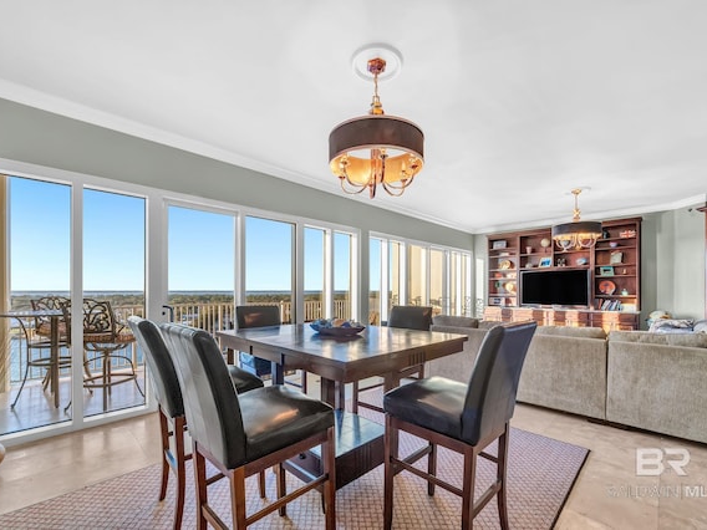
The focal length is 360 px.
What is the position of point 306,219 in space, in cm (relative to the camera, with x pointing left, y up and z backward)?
(60, 59, -469)

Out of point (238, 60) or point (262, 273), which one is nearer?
point (238, 60)

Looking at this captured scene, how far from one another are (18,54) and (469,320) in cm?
408

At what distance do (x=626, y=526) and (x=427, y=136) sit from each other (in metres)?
3.00

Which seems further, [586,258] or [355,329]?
[586,258]

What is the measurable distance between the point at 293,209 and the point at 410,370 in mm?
2606

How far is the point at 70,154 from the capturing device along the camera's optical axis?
2.92 metres

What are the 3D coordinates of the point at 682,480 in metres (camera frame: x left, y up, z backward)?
(-2.04, -1.33, -2.16)

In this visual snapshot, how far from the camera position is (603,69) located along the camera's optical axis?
7.22ft

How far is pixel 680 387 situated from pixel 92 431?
15.0ft

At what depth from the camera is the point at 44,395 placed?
3.35m

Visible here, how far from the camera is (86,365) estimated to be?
350 centimetres

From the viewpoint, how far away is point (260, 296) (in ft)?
14.0

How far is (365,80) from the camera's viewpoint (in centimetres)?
235

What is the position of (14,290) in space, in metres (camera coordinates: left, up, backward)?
(2.64, -0.20, -2.86)

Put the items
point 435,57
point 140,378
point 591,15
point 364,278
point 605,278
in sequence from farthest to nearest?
1. point 605,278
2. point 364,278
3. point 140,378
4. point 435,57
5. point 591,15

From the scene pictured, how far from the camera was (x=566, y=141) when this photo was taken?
10.9ft

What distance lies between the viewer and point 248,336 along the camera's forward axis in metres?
2.30

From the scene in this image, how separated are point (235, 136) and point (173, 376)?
7.81 feet

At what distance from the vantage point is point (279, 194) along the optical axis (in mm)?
4408

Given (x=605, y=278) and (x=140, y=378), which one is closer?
(x=140, y=378)

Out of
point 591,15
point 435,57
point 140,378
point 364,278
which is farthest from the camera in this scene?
point 364,278

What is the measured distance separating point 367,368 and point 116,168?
9.48 feet
